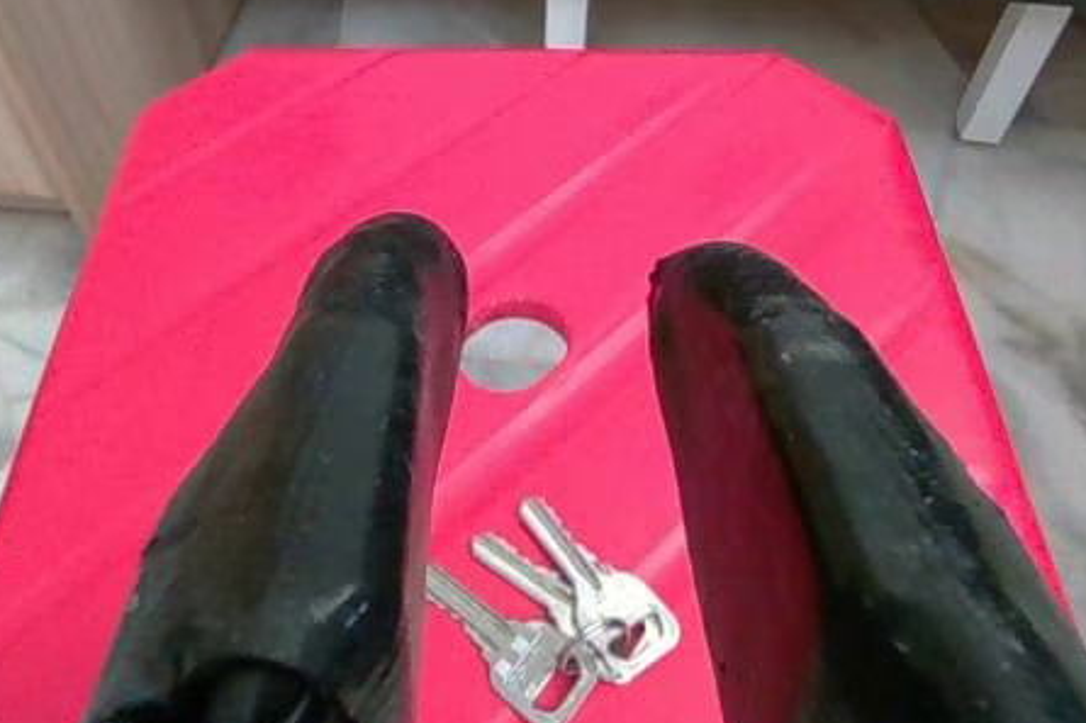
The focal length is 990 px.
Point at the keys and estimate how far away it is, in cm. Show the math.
Location: (553, 621)
Edges: (497, 536), (606, 682)
Apparent size = √((606 - 497)² + (682 - 536)²) = 182 px
Actual size ≈ 4.0 cm
Distance from the camera = focal length · actual size / apparent size = 990 · 4.0 / 182 = 21.8 cm
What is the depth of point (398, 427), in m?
0.064
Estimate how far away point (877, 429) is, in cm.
6.3
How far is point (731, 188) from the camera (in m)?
0.309
